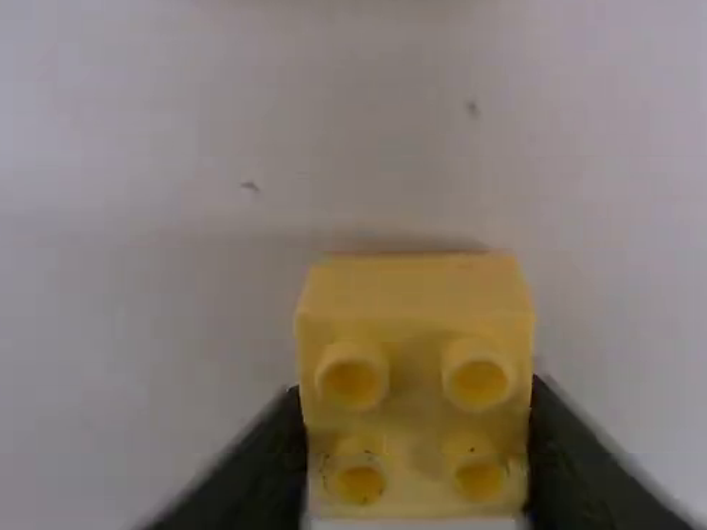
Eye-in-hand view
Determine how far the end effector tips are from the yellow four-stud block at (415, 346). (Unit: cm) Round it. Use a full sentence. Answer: Distance from the claw tips to the yellow four-stud block at (415, 346) is estimated at 3 cm.
